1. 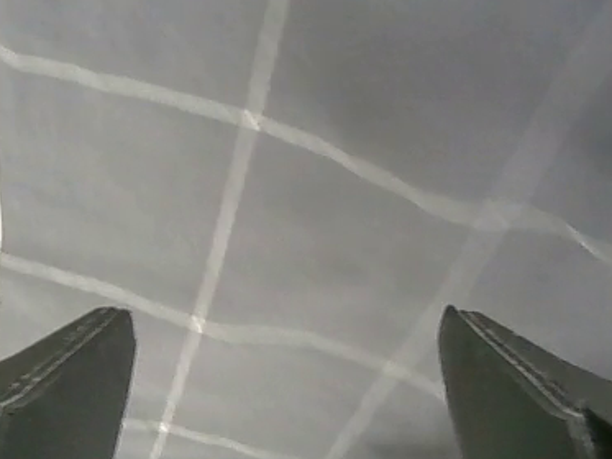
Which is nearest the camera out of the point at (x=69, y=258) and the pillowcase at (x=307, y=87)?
the pillowcase at (x=307, y=87)
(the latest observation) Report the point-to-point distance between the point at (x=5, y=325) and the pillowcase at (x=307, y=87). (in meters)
around 0.199 m
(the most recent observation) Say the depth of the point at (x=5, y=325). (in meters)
around 0.302 m
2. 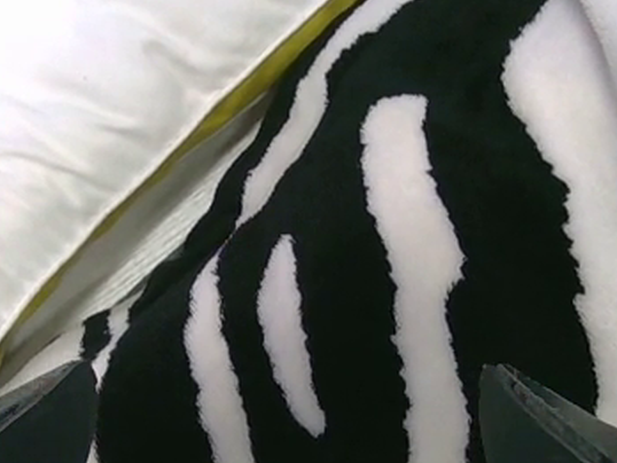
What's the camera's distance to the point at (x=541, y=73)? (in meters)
around 0.217 m
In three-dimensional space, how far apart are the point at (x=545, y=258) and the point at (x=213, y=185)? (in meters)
around 0.181 m
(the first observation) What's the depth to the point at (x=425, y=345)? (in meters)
around 0.270 m
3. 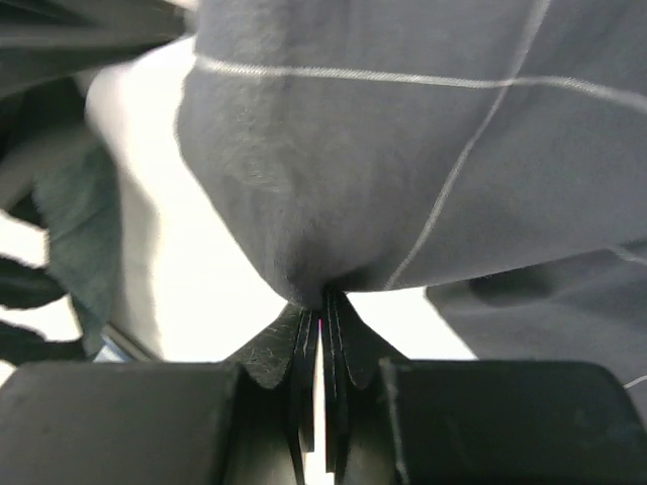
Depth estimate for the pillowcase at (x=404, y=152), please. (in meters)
around 0.152 m
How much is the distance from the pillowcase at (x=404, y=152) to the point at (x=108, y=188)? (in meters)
around 0.259 m
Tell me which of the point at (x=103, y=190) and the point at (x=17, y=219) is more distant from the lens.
the point at (x=103, y=190)
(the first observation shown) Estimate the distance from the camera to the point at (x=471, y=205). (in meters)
around 0.219 m
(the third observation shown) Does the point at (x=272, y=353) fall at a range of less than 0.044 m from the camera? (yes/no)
no
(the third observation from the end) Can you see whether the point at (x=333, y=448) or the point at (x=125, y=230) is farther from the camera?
the point at (x=333, y=448)
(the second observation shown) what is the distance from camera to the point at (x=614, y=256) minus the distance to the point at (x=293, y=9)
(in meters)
around -0.099 m
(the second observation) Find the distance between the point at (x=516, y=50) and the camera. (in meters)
around 0.227 m
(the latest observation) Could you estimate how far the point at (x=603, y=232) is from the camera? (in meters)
around 0.143 m
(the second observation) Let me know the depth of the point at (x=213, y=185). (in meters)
around 0.333 m
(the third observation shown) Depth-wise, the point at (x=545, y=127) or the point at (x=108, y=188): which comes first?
the point at (x=545, y=127)
